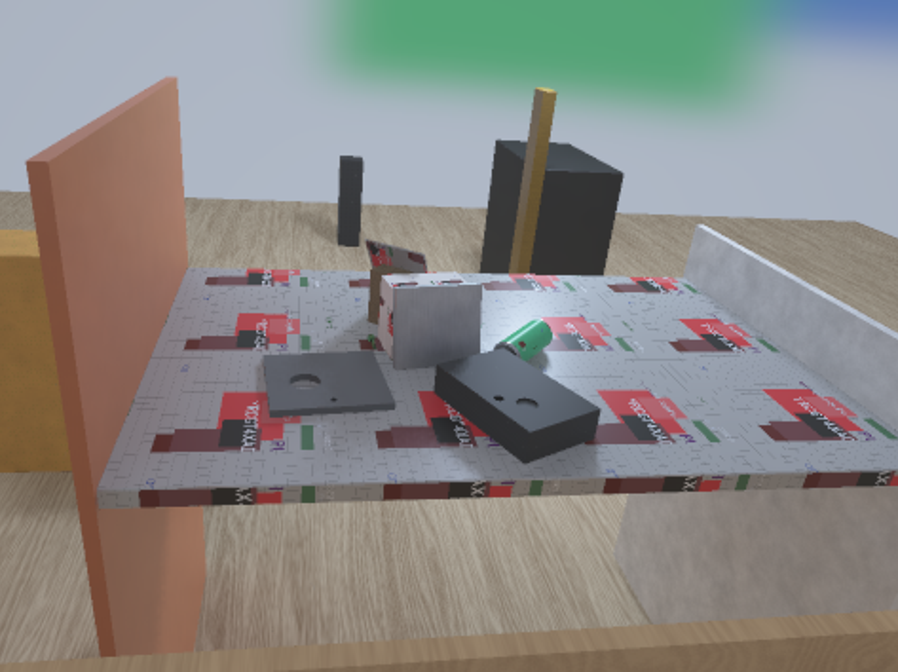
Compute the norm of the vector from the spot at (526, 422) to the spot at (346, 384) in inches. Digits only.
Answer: 11
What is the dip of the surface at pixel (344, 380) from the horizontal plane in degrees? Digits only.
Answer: 0
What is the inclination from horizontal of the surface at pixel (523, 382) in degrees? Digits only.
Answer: 0
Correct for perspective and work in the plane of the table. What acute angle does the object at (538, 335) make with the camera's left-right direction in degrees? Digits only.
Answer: 58
